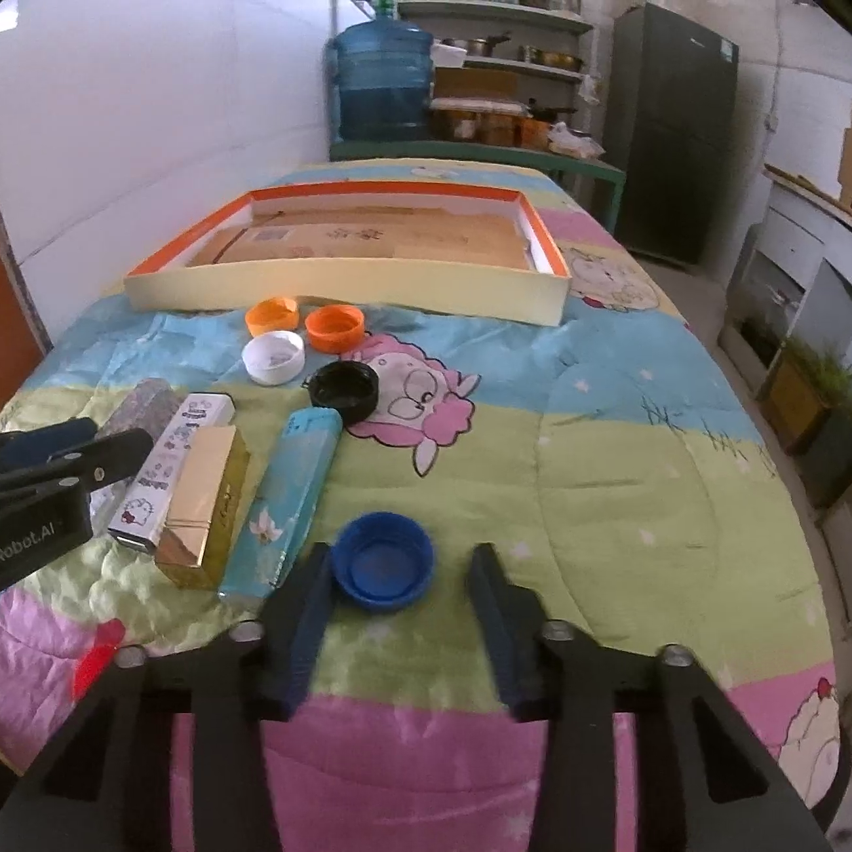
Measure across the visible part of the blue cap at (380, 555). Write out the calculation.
Physical size: about 3.1 cm
Edge pixels: (359, 517), (407, 605)
Size in the image = sqrt((407 - 359)^2 + (605 - 517)^2) = 100 px
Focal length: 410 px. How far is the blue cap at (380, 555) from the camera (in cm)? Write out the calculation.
Depth = focal length * physical size / size in the image = 410 * 3.1 / 100 = 12.7 cm
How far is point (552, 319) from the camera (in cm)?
21.8
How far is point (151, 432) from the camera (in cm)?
15.3
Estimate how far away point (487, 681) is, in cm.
10.1
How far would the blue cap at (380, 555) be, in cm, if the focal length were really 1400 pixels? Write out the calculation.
Depth = focal length * physical size / size in the image = 1400 * 3.1 / 100 = 43.4 cm
